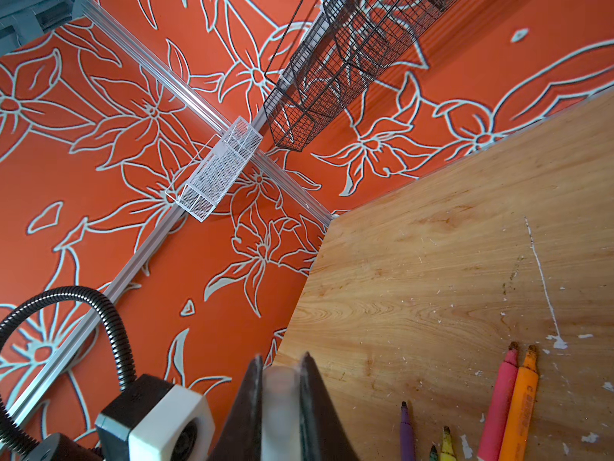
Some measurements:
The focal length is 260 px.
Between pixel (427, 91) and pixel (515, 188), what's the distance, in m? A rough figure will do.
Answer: 0.24 metres
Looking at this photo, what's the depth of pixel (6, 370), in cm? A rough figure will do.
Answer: 44 centimetres
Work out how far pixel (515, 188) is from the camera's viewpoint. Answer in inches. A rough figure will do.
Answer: 17 inches
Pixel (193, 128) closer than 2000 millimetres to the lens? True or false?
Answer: True
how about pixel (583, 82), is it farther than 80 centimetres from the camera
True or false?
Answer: False
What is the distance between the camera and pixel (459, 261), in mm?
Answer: 440 millimetres
